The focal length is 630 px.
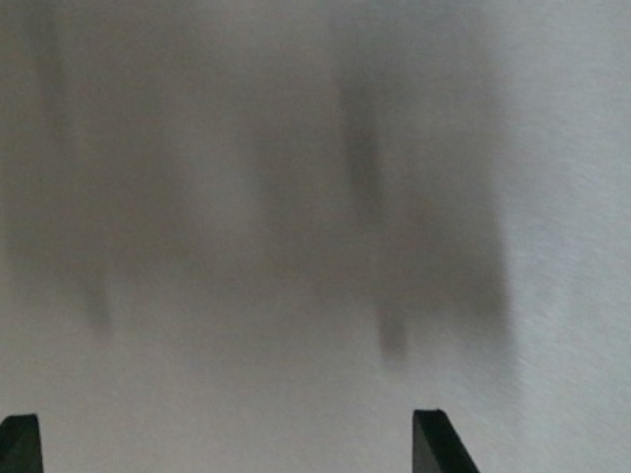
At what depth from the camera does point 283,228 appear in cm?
18.5

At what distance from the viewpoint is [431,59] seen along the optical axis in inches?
6.71

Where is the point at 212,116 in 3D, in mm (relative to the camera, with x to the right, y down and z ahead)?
(-30, -35, 182)

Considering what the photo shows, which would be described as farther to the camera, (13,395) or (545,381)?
(13,395)

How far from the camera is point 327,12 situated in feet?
0.56

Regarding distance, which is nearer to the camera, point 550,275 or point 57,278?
point 550,275

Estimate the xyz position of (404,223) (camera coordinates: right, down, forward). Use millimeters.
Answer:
(25, -4, 180)

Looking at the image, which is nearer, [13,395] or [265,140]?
[265,140]

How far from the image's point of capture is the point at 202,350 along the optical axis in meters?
0.19

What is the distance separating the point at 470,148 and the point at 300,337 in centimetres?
7.3

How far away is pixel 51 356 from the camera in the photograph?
0.665 feet

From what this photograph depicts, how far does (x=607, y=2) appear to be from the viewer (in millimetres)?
162

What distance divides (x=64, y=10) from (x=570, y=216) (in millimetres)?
158

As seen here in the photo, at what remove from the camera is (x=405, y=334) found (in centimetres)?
18.4

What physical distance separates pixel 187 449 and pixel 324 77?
0.402ft

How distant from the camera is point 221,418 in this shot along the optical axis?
0.647 feet

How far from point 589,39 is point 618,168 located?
34 mm

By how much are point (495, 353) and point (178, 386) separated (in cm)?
9.5

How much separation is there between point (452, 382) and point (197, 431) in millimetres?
80

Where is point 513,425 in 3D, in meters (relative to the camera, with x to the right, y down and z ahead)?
(0.055, 0.053, 0.184)

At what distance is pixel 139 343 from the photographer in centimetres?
19.7
